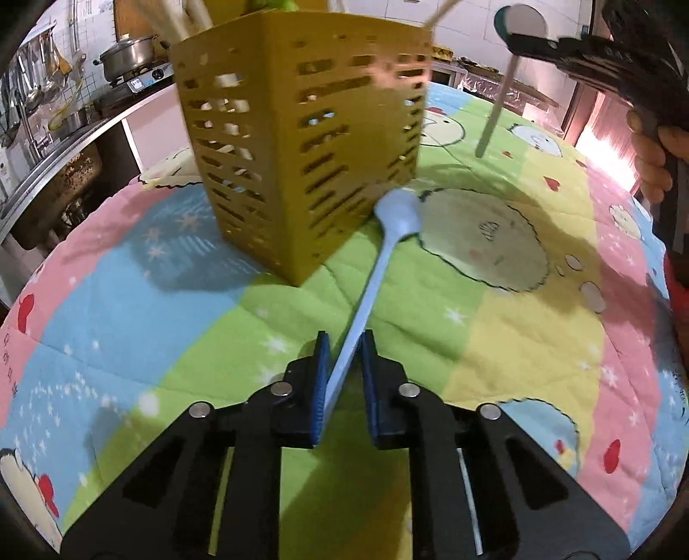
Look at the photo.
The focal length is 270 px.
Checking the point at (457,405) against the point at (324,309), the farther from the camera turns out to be the point at (324,309).
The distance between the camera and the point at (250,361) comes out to 115 mm.
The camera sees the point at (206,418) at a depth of 63 mm.
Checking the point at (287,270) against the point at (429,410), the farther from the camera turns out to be the point at (287,270).
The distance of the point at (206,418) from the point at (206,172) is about 120 mm.
